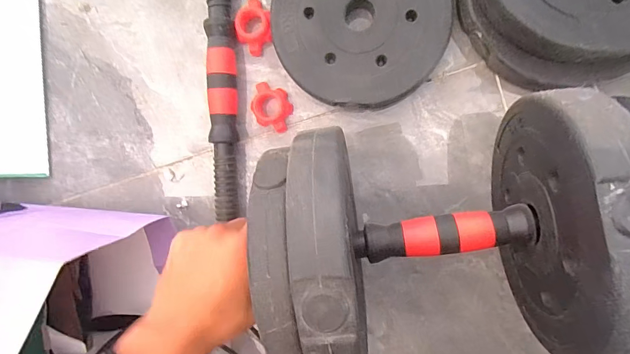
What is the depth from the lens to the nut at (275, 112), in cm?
40.1
